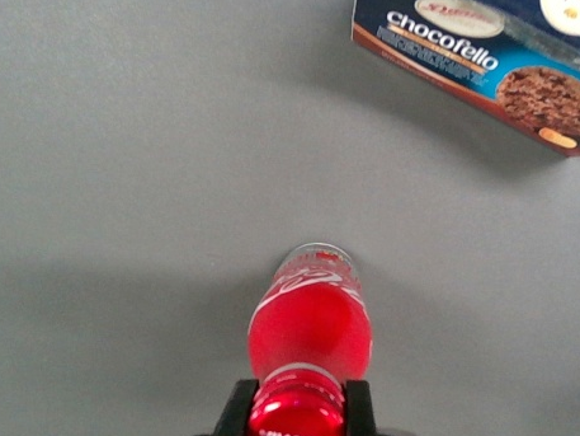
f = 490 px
depth at the point at 37,101: 12.7 in
Euclidean distance the point at 236,46 to the point at 104,169: 4.5 in
camera range to the point at 503,305: 12.1 in
how much farther the point at 15,259 is than the point at 439,9: 4.8 in
the point at 236,46 depth estimate: 12.2 in
